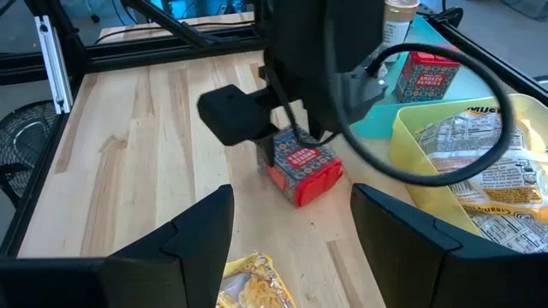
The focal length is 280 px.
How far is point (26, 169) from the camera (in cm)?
99.7
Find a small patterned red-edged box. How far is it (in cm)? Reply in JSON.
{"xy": [429, 72], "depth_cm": 39.4}
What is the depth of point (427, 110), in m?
0.342
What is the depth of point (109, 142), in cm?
39.6
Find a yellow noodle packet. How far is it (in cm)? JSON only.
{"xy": [253, 289], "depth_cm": 23.1}
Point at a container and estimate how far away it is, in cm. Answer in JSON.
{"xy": [434, 199], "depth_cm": 28.8}
